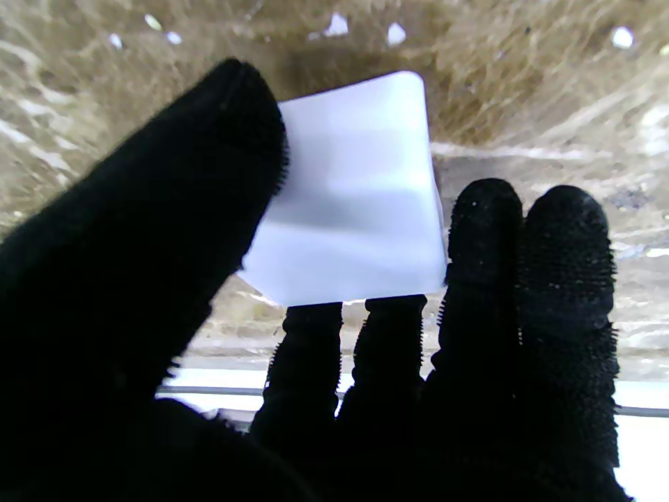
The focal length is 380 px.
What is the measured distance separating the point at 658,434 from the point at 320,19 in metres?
0.396

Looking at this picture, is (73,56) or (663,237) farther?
(663,237)

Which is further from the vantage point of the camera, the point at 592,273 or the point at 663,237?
the point at 663,237

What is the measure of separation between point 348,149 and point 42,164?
117 mm

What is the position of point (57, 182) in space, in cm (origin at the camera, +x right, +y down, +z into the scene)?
(-10.3, -2.6, 14.7)

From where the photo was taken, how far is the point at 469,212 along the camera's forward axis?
112 millimetres

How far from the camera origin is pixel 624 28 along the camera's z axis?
7.9 cm

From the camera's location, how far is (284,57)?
0.309 ft

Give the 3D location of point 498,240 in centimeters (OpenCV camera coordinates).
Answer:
(4.8, -0.3, 10.8)

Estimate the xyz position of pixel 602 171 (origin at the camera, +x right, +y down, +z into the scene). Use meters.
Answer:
(0.085, -0.025, 0.116)

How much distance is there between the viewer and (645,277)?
0.566 ft

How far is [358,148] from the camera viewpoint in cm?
9.0

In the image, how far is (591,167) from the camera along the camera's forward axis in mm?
115

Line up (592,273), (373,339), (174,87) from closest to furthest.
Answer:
(592,273) < (174,87) < (373,339)

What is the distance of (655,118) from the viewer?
9.8 cm

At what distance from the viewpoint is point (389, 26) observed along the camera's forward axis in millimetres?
85

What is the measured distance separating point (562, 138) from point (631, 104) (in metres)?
0.018

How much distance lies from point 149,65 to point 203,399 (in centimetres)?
39.1

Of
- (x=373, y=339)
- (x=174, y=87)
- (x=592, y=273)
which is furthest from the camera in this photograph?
(x=373, y=339)

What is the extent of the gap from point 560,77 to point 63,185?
169 millimetres

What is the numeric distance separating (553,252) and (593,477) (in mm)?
50

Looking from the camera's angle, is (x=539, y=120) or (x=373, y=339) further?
(x=373, y=339)

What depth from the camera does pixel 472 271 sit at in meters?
0.109
